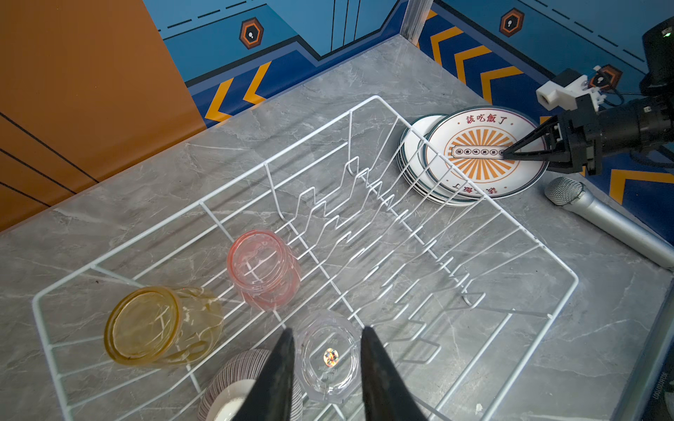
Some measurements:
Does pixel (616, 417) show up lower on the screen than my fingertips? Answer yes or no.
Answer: yes
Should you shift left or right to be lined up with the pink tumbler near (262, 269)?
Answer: left
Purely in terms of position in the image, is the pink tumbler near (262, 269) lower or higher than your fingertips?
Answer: higher
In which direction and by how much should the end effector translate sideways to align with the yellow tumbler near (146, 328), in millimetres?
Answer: left: 165 mm
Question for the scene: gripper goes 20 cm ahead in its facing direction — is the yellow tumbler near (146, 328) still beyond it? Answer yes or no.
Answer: no
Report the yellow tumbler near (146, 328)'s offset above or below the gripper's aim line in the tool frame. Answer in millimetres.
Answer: down: 102 mm
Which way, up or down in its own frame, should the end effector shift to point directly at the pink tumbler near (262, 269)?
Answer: down
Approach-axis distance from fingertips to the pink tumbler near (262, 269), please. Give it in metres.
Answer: about 0.129 m
